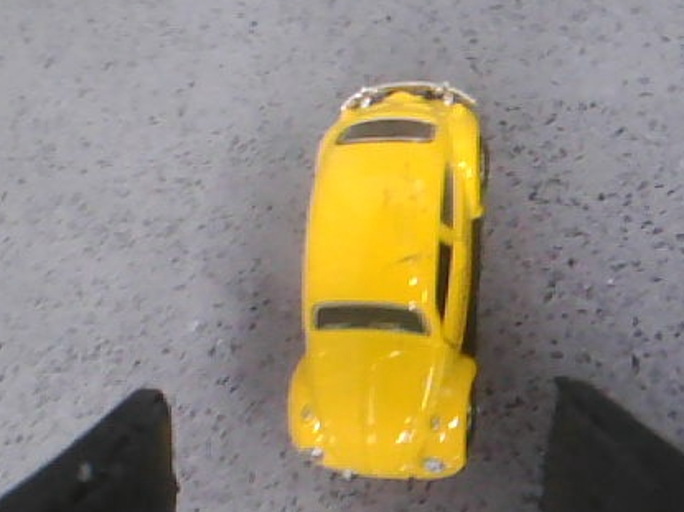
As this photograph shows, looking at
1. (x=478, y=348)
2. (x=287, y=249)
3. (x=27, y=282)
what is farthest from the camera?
(x=27, y=282)

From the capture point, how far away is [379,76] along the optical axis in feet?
0.822

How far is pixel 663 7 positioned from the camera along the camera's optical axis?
231 mm

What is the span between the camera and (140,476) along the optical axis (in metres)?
0.102

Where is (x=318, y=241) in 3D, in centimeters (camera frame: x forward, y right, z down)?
(20.5, -0.6, -0.4)

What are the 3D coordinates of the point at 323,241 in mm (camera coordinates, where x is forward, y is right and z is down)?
(204, -5, -4)

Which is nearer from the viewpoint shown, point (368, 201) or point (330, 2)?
point (368, 201)

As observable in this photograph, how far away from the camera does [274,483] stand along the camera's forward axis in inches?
8.95

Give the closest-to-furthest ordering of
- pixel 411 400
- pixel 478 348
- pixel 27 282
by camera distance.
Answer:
pixel 411 400
pixel 478 348
pixel 27 282

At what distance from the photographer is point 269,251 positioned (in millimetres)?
246

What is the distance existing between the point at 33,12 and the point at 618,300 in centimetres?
22.3

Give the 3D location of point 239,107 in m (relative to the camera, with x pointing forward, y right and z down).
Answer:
(0.261, -0.033, -0.048)

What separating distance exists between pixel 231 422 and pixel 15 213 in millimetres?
106

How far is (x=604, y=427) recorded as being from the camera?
0.322ft

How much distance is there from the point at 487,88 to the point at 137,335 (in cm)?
12.9

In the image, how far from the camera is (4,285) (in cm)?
26.7

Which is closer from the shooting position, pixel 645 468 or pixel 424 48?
pixel 645 468

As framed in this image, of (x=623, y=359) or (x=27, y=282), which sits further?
(x=27, y=282)

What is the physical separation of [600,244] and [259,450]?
11.1cm

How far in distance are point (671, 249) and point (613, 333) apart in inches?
1.07

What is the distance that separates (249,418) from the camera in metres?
0.234

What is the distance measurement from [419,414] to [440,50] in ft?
0.370

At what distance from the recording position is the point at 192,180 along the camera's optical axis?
0.259m
